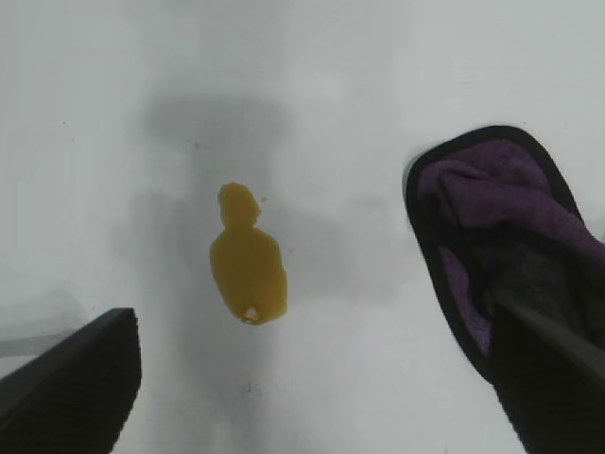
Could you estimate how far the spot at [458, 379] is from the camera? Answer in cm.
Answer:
25.2 centimetres.
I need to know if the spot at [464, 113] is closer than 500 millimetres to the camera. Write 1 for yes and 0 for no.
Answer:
1
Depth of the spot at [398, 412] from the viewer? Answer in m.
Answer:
0.258 metres.
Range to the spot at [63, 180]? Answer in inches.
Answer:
13.3 inches.
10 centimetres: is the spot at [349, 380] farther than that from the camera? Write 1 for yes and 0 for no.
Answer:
1
